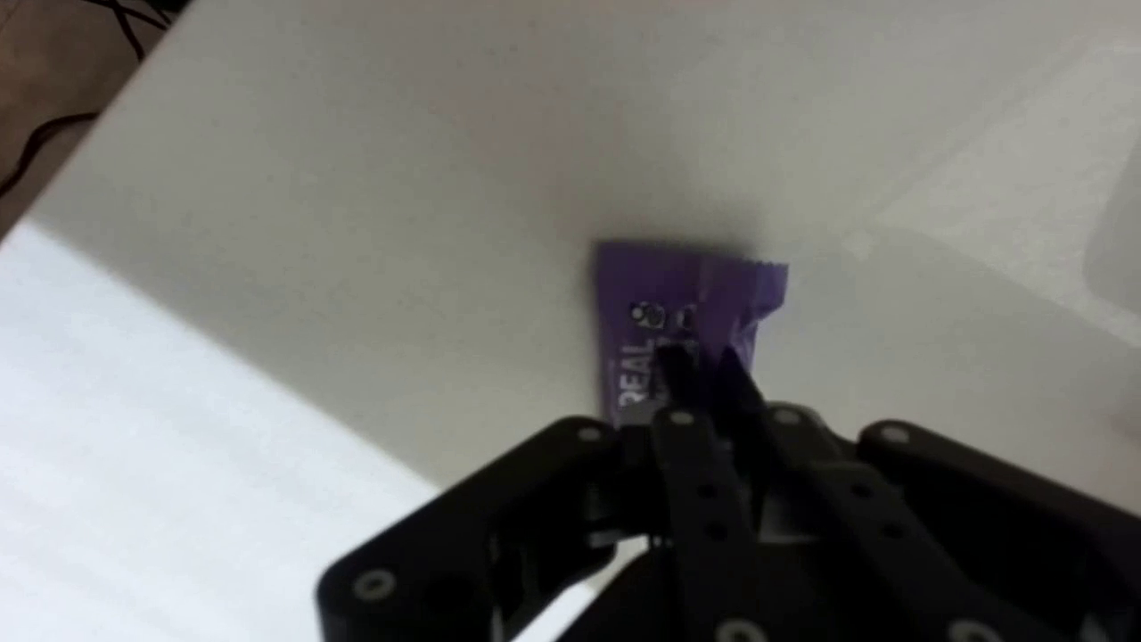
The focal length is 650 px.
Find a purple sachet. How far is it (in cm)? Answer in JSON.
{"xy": [655, 275], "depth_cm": 16.7}
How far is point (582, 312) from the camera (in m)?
0.176
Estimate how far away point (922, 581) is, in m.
0.077
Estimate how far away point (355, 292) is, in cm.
17.1
